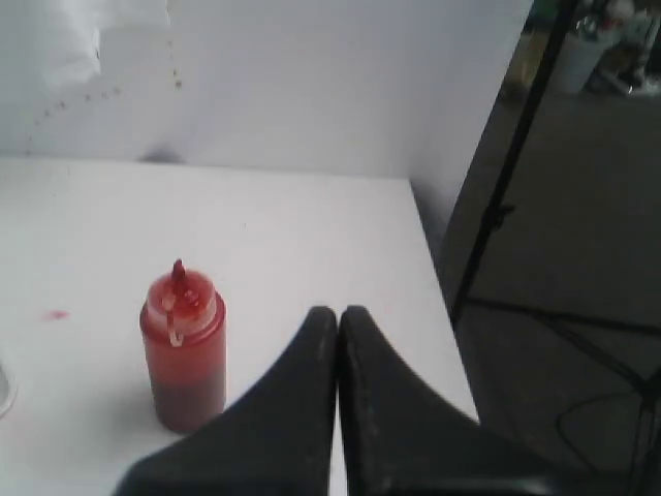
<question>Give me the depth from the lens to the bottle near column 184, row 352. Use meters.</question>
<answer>0.423 m.</answer>
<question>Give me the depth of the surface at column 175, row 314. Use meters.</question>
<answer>0.405 m.</answer>
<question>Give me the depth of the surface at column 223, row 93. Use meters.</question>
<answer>0.729 m.</answer>
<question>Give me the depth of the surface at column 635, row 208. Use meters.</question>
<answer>2.188 m.</answer>
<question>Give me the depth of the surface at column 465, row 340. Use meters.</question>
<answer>1.562 m.</answer>
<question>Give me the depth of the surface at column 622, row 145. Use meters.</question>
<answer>2.563 m.</answer>
